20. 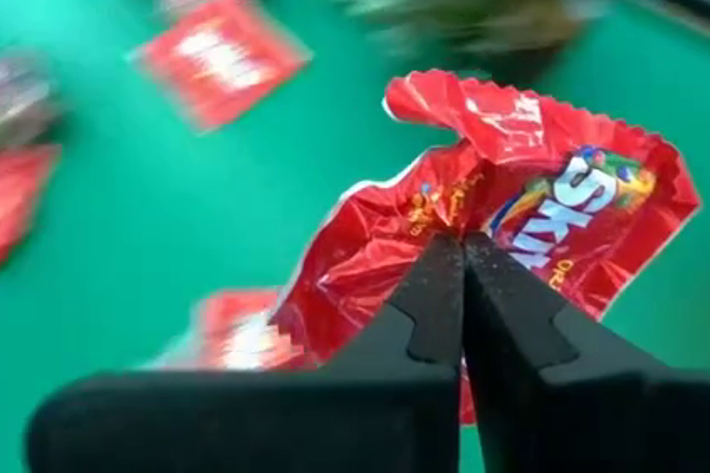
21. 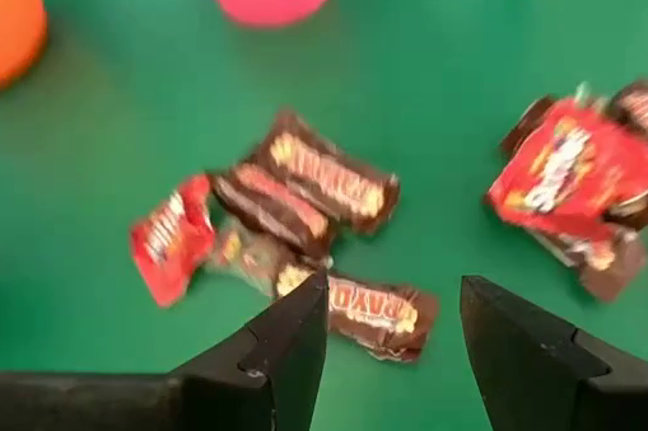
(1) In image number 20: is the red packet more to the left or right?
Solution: left
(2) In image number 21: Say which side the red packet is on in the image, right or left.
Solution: left
